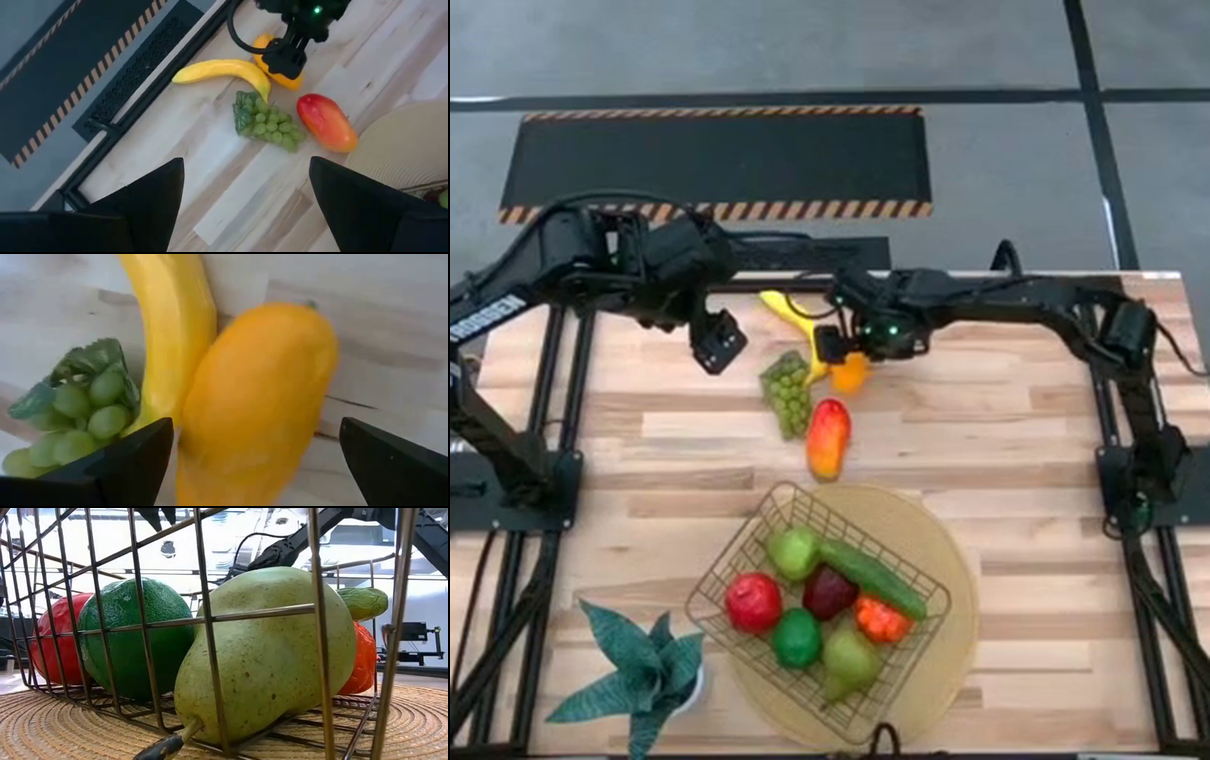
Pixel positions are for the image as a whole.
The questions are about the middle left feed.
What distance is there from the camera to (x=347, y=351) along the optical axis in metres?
0.13

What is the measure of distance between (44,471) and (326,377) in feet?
0.54

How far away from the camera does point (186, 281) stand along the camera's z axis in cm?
12.8

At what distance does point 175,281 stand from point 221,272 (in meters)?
0.04

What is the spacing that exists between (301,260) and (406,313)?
0.193ft

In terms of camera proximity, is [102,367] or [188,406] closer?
[188,406]

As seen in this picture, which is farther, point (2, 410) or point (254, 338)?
point (2, 410)

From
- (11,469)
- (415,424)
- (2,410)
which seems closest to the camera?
(415,424)

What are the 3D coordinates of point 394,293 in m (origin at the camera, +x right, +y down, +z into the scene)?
(0.083, -0.042, 0.118)

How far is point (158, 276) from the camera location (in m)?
0.13

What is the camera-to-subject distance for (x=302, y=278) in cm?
13.2

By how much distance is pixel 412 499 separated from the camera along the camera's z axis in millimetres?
66

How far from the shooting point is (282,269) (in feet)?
0.44

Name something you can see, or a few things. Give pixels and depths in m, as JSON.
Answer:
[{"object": "banana", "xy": [170, 331], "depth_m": 0.128}, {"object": "orange-yellow fruit", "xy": [254, 400], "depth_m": 0.098}]

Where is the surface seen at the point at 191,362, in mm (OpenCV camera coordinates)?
(-17, -9, 131)

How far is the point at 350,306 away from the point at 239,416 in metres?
0.08

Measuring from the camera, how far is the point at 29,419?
153 millimetres

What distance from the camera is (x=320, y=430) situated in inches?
5.34
